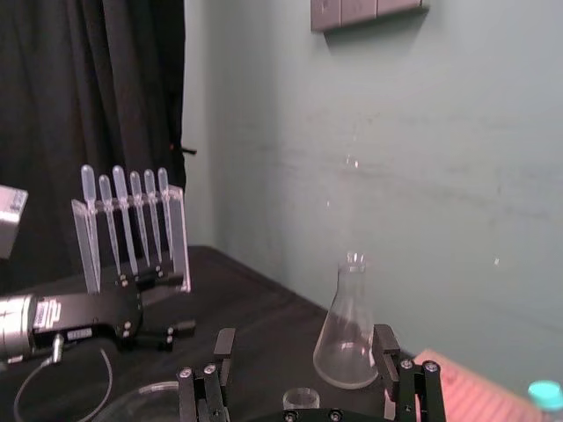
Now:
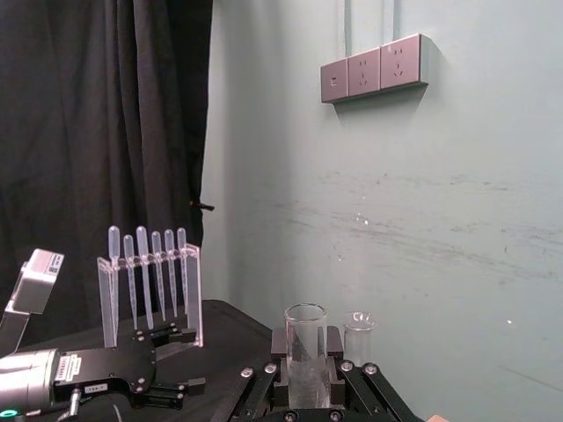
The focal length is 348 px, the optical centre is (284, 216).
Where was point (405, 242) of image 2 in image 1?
[396, 183]
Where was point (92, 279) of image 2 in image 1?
[71, 225]
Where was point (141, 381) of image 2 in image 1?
[127, 325]
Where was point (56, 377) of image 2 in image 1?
[35, 323]
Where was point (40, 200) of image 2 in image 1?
[4, 143]
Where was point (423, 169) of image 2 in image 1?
[419, 105]
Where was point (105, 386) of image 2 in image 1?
[89, 331]
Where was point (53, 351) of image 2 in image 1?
[28, 297]
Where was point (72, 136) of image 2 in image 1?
[33, 70]
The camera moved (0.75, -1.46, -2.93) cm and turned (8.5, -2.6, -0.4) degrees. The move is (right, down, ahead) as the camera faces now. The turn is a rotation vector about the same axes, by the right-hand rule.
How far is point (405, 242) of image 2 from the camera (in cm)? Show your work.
Same point in image 1: (396, 183)
Lens distortion: small
With the camera's turn undone = (396, 183) rotated by (-8.5, 2.6, 0.4) degrees = (413, 235)
Disparity in x = 413 - 405 = 8 px, too small to triangulate
Estimated depth: about 75.8 cm
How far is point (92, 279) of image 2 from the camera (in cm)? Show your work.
Same point in image 1: (71, 225)
Lens distortion: small
With the camera's turn undone = (71, 225) rotated by (-8.5, 2.6, 0.4) degrees = (89, 275)
Disparity in y = 275 - 279 = -4 px, too small to triangulate
Estimated depth: about 111.6 cm
